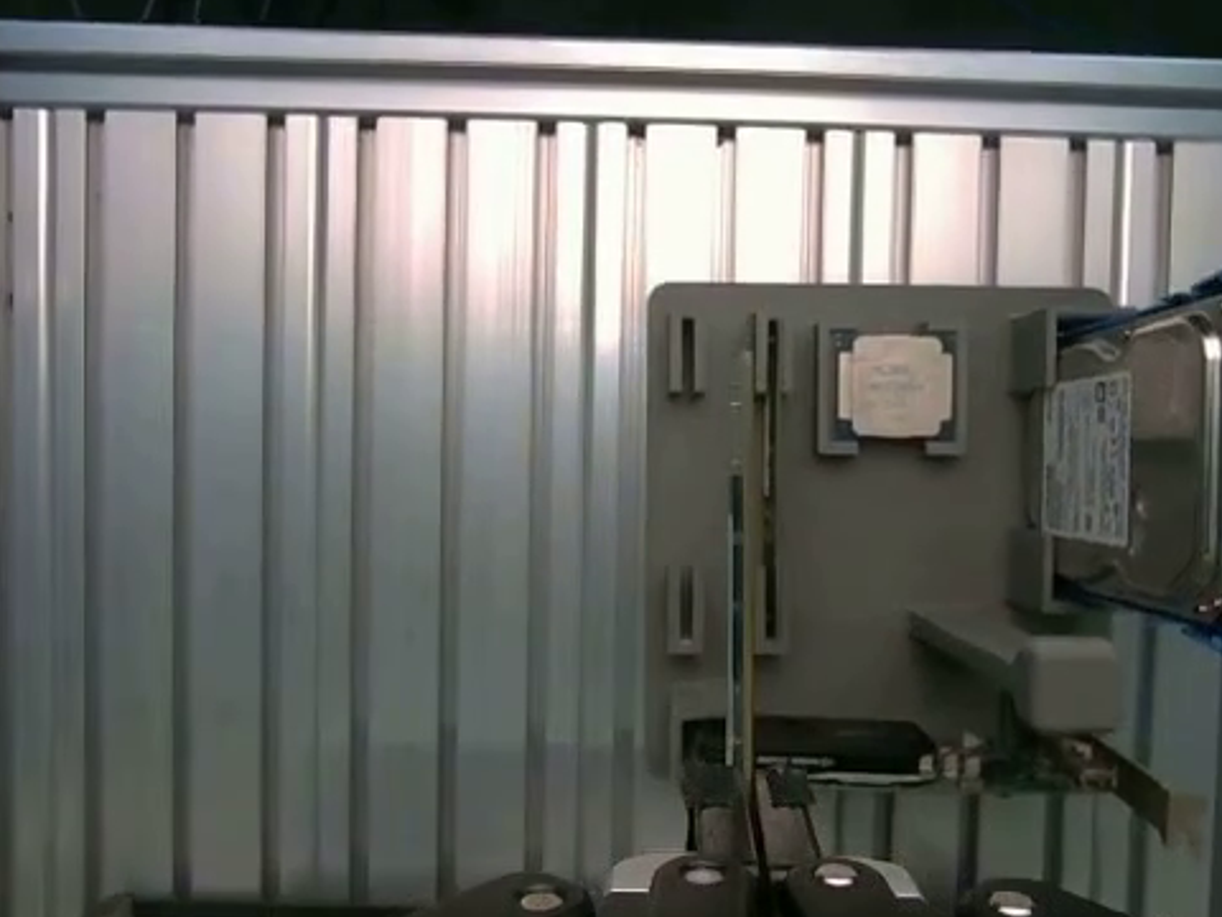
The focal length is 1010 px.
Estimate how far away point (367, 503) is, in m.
0.446
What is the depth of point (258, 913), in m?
0.441
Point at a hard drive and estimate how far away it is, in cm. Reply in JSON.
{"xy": [1164, 444], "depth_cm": 32.6}
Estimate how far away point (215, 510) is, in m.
0.445
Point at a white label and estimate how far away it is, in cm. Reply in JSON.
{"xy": [1085, 413], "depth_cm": 38.1}
